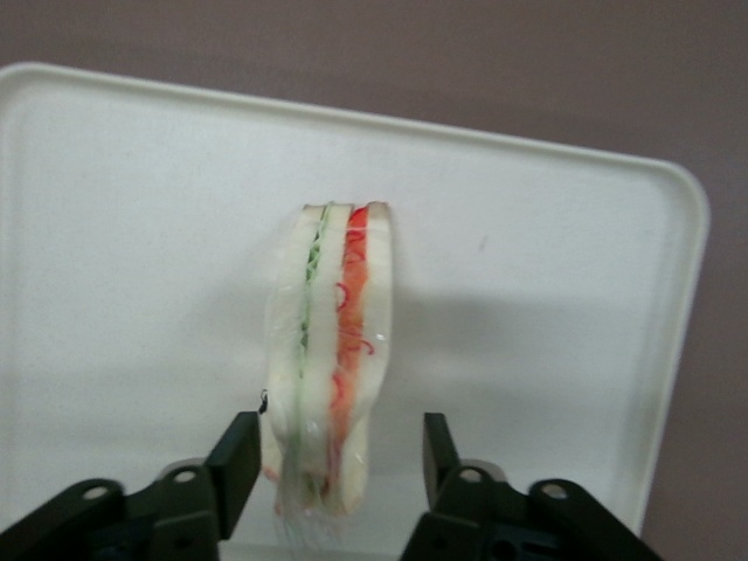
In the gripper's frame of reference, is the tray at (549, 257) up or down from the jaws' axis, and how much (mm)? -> 54 mm up
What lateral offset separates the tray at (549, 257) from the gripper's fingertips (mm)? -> 106 mm right
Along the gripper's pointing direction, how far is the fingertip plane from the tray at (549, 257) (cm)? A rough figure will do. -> approximately 9 cm
